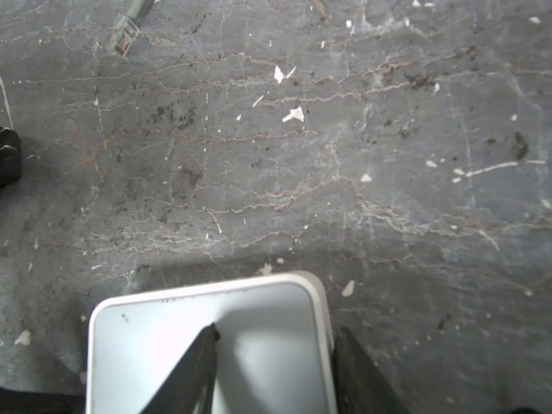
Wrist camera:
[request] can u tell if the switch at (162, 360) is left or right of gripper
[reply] left
